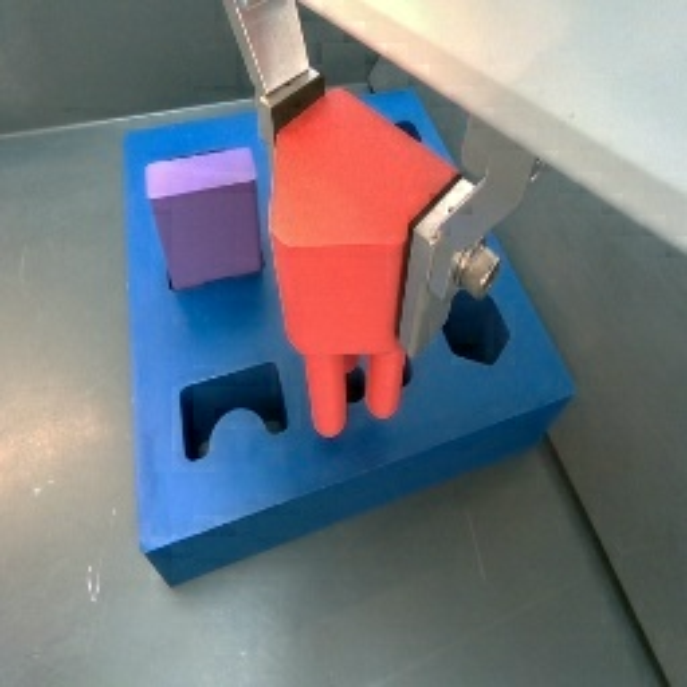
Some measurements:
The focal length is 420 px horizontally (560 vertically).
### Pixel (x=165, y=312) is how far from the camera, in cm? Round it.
23

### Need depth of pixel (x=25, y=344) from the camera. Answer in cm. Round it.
27

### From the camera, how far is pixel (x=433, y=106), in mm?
368

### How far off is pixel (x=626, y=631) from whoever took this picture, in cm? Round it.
22

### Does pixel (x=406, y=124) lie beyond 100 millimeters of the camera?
yep

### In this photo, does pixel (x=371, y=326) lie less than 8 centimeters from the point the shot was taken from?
nope

